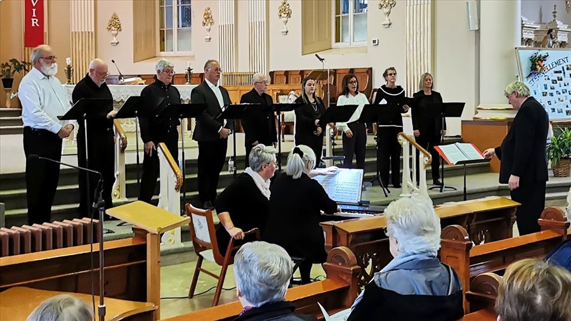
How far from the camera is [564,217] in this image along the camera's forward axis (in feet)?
14.4

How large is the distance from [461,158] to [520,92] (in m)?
1.90

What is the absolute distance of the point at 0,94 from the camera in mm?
13812

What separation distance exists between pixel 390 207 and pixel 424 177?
5.14 m

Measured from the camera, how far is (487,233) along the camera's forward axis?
16.8 ft

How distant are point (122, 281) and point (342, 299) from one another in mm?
1283

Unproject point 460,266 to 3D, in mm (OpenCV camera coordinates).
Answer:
(902, 546, 3486)

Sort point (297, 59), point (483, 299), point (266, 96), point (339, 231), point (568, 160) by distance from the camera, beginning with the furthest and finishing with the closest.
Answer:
point (297, 59) > point (568, 160) > point (266, 96) > point (339, 231) > point (483, 299)

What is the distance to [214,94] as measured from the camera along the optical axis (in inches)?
275

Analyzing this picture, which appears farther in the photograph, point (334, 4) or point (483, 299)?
point (334, 4)

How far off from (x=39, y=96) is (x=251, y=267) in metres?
3.96

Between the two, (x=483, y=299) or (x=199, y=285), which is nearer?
(x=483, y=299)

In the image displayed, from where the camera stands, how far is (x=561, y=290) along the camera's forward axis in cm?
181

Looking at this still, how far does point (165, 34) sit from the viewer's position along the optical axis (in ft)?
51.6

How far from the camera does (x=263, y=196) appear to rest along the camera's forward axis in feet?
15.6

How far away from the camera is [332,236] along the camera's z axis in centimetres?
407

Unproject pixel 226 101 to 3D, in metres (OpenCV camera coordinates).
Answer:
(-0.61, -0.62, 7.05)

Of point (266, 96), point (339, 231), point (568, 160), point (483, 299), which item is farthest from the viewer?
point (568, 160)

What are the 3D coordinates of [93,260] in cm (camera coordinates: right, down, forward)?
(-101, 53, 358)

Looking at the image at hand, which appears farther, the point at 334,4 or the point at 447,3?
the point at 334,4

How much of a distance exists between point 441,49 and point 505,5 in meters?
1.34

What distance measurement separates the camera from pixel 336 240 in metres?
4.08

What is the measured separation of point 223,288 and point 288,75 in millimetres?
8716
